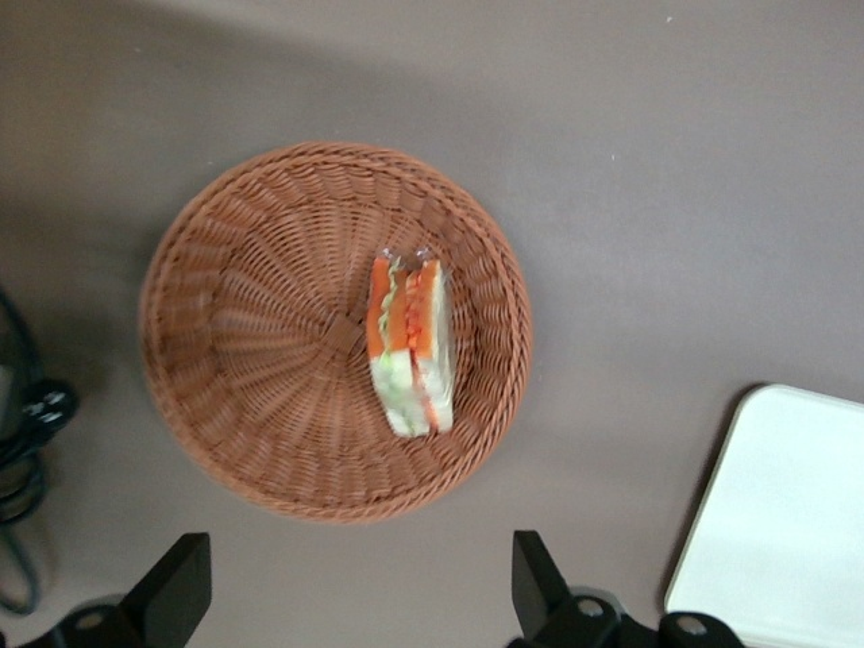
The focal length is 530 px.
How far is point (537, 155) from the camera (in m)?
0.427
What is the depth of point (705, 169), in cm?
43.8
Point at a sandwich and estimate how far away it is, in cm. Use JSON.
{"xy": [409, 346], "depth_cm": 32.6}
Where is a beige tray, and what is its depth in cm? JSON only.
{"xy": [783, 527], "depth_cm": 50.8}
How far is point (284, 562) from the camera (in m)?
0.483
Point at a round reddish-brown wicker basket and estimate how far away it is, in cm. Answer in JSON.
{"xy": [257, 392], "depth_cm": 43.7}
